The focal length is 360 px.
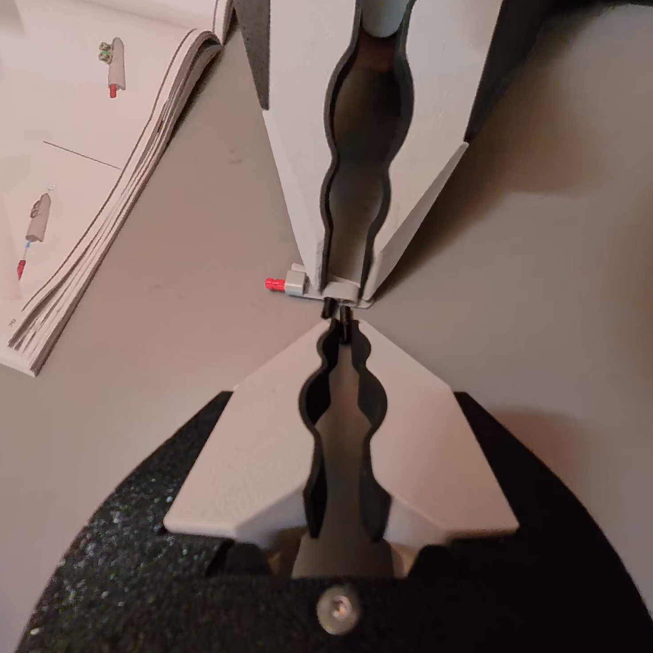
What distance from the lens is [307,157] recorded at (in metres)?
0.13

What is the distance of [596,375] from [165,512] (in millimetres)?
156

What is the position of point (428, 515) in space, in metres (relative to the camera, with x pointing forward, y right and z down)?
(0.062, 0.019, 0.035)

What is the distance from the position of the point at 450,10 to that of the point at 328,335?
10.0cm

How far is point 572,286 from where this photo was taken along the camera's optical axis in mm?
151

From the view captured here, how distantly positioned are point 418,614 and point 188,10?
282 millimetres

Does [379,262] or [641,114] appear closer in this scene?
[379,262]

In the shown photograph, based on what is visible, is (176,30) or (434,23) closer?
(434,23)

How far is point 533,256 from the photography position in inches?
6.20

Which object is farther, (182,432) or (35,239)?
(35,239)

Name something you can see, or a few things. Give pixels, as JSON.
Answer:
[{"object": "small black pin", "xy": [344, 321]}]

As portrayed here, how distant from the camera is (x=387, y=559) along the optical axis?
12.3 centimetres

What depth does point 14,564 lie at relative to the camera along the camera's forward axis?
0.446 feet

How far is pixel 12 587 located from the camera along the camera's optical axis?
13.3 cm

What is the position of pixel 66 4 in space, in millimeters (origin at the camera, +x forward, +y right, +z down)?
(214, -135, -166)

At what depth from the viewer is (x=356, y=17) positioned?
11.3 cm

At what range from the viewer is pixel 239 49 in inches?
8.50

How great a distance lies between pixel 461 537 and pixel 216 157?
7.74 inches
